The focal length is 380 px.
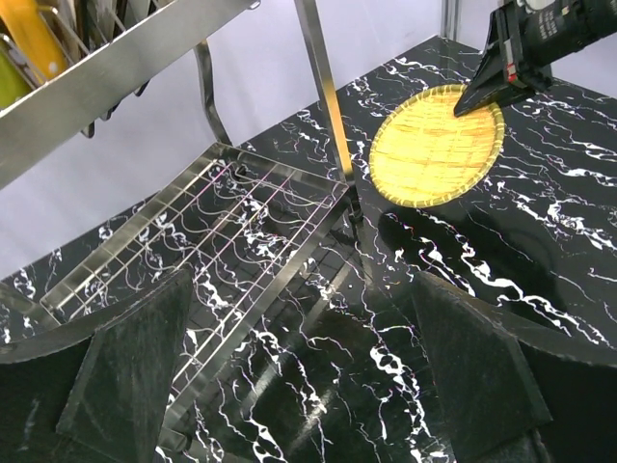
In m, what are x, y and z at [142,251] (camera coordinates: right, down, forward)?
(-0.286, 0.028, 0.638)

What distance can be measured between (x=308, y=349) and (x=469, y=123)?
1.151 feet

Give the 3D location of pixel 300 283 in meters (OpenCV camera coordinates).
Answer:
(-0.013, 0.067, 0.528)

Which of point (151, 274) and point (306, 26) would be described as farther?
point (151, 274)

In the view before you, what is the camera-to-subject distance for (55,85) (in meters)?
0.21

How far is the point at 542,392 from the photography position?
0.226 feet

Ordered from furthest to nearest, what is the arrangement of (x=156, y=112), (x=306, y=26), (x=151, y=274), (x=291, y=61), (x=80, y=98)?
(x=291, y=61) → (x=156, y=112) → (x=151, y=274) → (x=306, y=26) → (x=80, y=98)

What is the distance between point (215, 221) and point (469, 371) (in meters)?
0.58

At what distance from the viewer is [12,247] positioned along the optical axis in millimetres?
655

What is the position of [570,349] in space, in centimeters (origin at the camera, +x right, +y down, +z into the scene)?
(5.2, 2.3, 7.5)

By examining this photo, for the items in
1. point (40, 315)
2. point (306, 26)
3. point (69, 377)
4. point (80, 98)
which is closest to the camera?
point (69, 377)

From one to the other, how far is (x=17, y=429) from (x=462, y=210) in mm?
552

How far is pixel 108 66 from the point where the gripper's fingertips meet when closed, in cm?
19.0

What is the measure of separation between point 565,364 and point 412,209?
0.51 meters

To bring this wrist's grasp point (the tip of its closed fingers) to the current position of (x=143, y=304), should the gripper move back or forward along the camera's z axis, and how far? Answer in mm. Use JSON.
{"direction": "back", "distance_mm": 45}

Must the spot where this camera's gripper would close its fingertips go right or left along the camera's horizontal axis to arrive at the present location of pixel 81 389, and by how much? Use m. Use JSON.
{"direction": "left", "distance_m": 0.044}

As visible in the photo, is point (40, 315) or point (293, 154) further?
point (293, 154)

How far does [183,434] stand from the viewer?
435mm

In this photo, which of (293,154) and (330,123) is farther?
(293,154)

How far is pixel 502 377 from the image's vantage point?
0.08 meters

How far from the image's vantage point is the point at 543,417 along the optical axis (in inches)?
2.70

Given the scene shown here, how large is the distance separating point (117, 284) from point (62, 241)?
187 millimetres

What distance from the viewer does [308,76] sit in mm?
755

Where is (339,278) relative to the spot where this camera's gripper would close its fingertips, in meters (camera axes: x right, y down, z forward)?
(0.043, 0.040, 0.368)

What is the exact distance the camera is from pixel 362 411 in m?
0.41

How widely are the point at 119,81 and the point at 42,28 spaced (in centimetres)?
4.9

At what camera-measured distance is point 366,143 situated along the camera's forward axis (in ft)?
2.23
